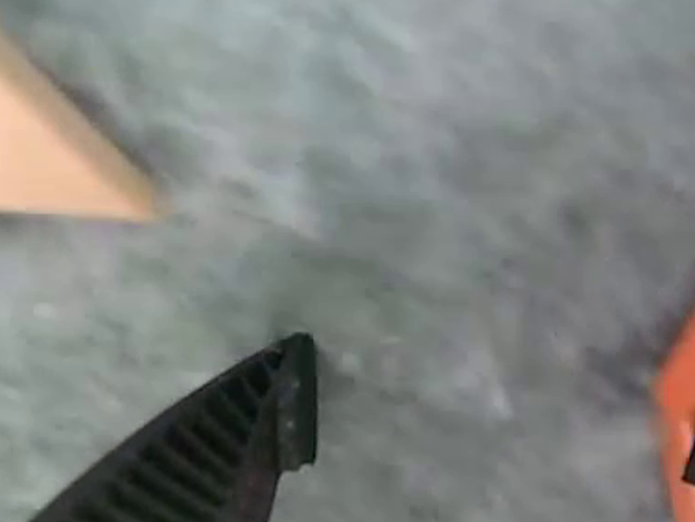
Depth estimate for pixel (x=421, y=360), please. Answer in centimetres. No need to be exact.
Depth: 13 cm.
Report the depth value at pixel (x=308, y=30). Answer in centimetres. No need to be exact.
Close to 11 cm.
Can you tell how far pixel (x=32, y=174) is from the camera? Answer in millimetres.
Roughly 100 mm.
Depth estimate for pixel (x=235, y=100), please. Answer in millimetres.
Pixel (x=235, y=100) sits about 110 mm away.
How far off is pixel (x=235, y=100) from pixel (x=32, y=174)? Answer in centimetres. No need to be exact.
3 cm
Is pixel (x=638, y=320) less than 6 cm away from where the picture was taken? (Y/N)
N
